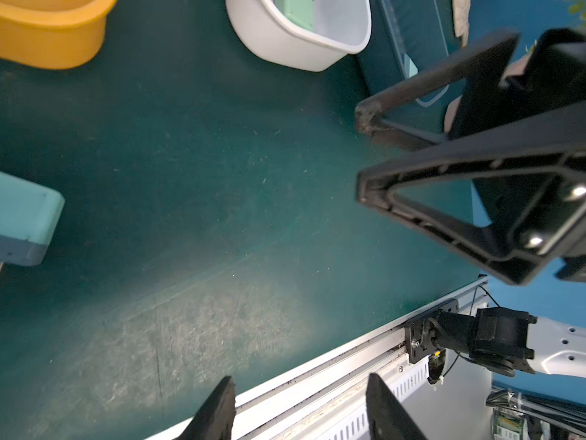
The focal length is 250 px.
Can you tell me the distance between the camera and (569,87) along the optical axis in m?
0.097

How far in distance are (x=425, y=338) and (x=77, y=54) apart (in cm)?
53.2

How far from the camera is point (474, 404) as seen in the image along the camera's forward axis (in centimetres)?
55.2

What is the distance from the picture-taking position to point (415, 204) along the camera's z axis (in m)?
0.109

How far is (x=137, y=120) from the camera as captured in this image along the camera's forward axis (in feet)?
0.676

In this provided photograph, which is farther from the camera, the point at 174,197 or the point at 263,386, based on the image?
the point at 263,386

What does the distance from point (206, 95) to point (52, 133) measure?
0.117 meters

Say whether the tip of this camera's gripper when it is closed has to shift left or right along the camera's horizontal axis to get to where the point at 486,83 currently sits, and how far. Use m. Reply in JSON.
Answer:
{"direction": "right", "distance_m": 0.095}

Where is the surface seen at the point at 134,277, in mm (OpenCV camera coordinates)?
(-124, 43, 196)

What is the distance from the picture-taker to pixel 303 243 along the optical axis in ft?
0.955

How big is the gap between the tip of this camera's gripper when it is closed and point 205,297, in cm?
15.7

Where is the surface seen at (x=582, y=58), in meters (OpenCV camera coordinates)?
(0.110, -0.057, 0.093)

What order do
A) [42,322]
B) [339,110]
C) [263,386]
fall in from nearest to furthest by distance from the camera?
[42,322], [263,386], [339,110]

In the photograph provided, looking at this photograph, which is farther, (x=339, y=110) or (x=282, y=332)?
(x=339, y=110)

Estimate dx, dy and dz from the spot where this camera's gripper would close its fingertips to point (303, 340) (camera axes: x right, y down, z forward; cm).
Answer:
(0.9, 7.7, 19.0)

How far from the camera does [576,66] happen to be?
0.094 m

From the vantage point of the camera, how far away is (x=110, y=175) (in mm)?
193

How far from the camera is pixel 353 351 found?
0.327m

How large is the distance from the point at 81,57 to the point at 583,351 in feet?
2.005

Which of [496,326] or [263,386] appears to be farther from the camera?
[496,326]

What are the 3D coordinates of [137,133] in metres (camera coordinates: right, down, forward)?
(-0.124, -0.064, 0.205)

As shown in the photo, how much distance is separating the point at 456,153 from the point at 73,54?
22.5 cm

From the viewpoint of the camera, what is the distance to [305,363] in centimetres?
28.1

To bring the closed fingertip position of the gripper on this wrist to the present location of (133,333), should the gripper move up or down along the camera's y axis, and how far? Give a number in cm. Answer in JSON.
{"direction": "down", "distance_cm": 2.7}

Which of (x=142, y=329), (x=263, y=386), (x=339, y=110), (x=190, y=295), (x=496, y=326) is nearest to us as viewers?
(x=142, y=329)

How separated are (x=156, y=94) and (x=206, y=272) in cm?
14.7

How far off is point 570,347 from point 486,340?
95 mm
